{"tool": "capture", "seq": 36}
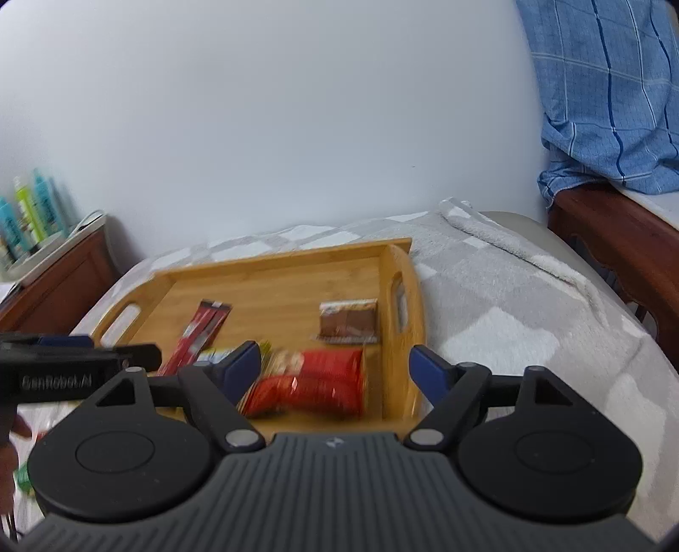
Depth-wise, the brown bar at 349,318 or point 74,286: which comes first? The brown bar at 349,318
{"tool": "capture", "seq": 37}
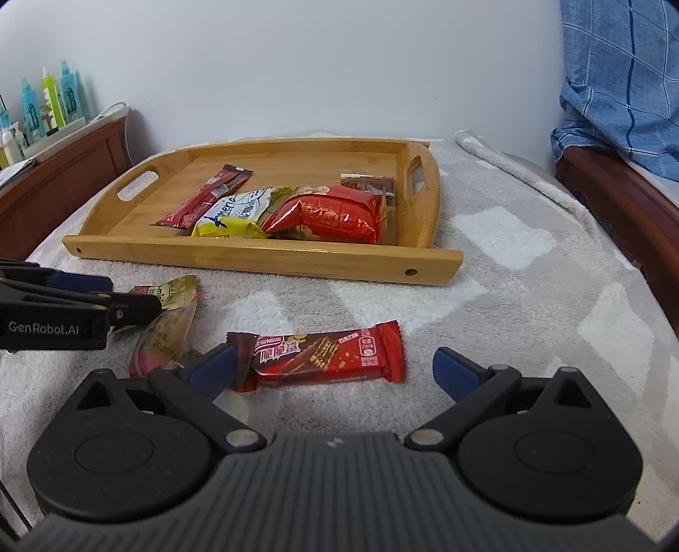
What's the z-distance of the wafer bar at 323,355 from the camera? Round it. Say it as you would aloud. Sixteen centimetres
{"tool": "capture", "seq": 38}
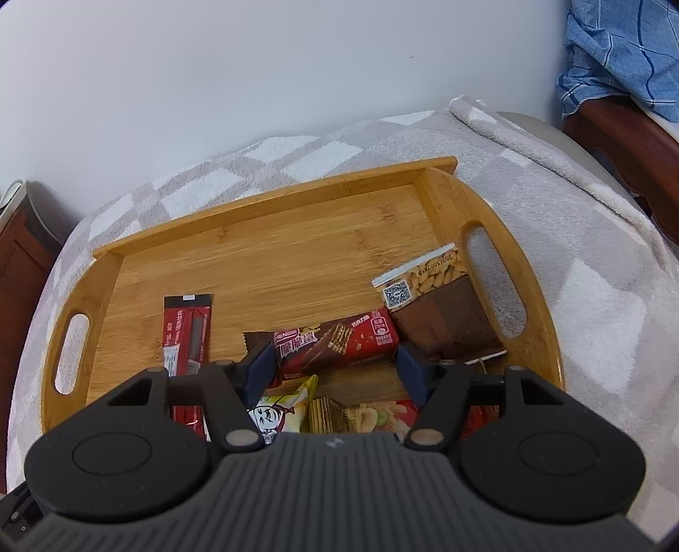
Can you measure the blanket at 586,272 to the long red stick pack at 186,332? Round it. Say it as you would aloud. Twenty-nine centimetres
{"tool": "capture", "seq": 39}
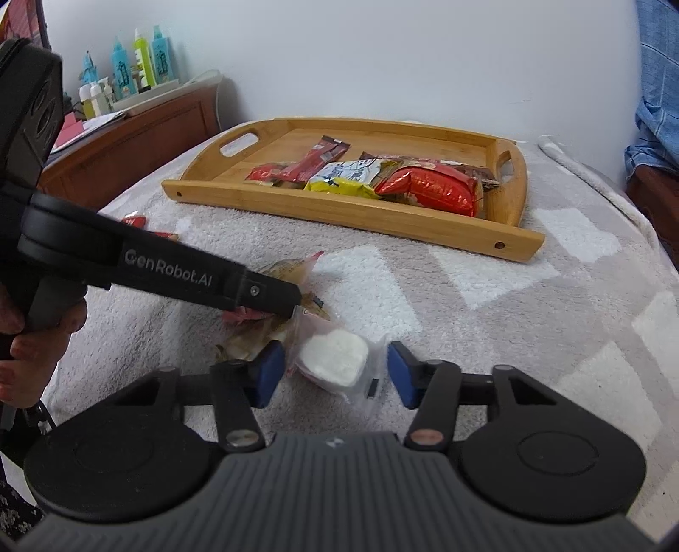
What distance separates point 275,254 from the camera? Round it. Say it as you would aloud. Twenty-four centimetres
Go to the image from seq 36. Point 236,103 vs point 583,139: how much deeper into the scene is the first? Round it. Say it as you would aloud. Fourteen centimetres
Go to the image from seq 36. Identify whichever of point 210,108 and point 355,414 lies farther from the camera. Point 210,108
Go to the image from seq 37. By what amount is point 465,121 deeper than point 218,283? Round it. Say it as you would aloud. Thirty-one centimetres
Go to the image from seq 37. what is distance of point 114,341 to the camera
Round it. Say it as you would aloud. Eighteen centimetres
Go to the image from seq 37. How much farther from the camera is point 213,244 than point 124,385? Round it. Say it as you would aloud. Fourteen centimetres
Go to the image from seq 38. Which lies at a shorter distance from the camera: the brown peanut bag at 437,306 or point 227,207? The brown peanut bag at 437,306
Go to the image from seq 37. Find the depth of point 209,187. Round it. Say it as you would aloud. Twenty-eight centimetres
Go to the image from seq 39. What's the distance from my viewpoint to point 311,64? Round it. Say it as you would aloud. Fifty-nine centimetres
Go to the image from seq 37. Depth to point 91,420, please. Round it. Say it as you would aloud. Five centimetres
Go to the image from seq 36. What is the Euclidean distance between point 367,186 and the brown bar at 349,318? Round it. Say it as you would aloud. Thirty-five centimetres
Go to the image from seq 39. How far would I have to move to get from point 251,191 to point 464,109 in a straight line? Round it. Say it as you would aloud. Forty-nine centimetres
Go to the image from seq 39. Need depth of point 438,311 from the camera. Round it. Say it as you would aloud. Nineteen centimetres
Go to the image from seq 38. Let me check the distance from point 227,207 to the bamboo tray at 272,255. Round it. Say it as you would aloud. Seven centimetres
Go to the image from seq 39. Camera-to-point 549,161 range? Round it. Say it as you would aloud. Thirty-nine centimetres
